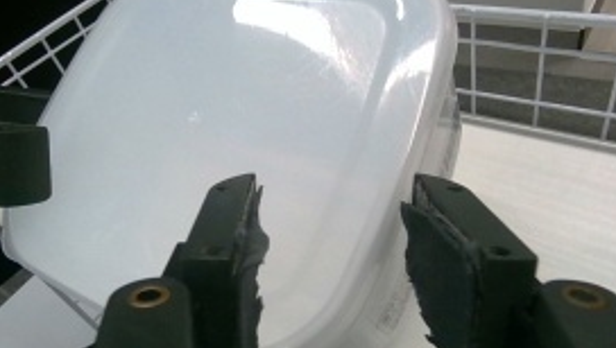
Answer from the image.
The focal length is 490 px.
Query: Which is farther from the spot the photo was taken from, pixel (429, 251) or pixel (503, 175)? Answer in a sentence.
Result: Of pixel (429, 251) and pixel (503, 175), the one farther from the camera is pixel (503, 175).
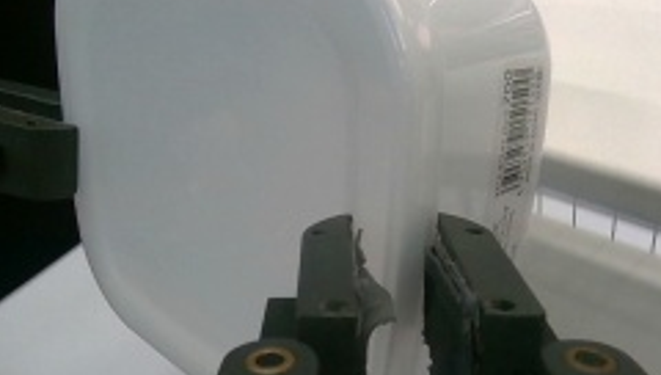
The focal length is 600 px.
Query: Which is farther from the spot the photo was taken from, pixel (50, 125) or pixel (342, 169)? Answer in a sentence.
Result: Of pixel (50, 125) and pixel (342, 169), the one farther from the camera is pixel (50, 125).
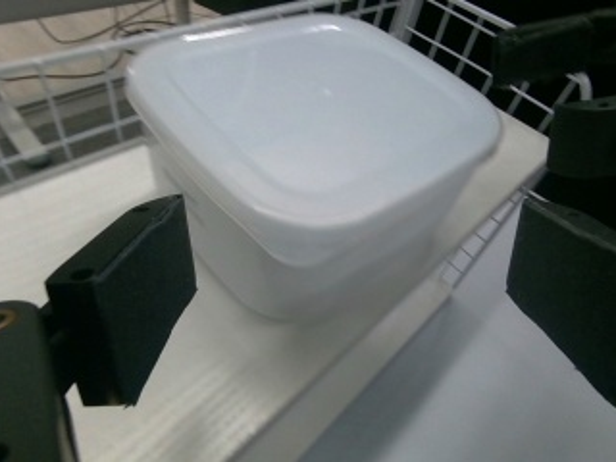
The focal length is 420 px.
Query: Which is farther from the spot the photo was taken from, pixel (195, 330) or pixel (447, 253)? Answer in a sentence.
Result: Of pixel (195, 330) and pixel (447, 253), the one farther from the camera is pixel (447, 253).
